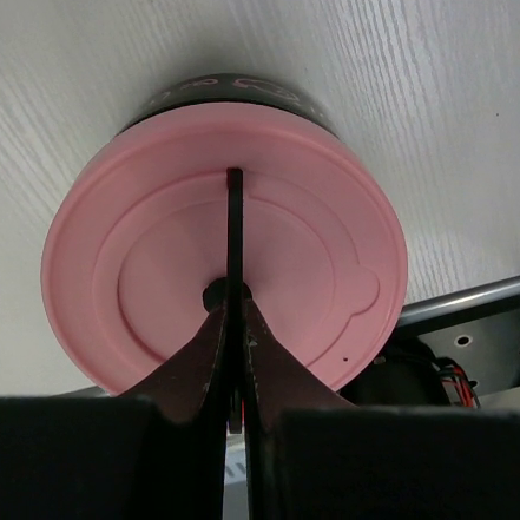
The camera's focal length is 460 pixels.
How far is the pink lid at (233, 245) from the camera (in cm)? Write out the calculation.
Real span ≈ 11.5 cm
Edge pixels: (44, 249), (403, 243)
Apparent span = √((403 − 44)² + (249 − 243)²) = 359 px
Distance from the camera = focal length × real span / apparent span = 460 × 11.5 / 359 = 14.7 cm
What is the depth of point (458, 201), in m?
0.234
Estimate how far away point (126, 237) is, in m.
0.148
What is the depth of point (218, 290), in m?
0.153
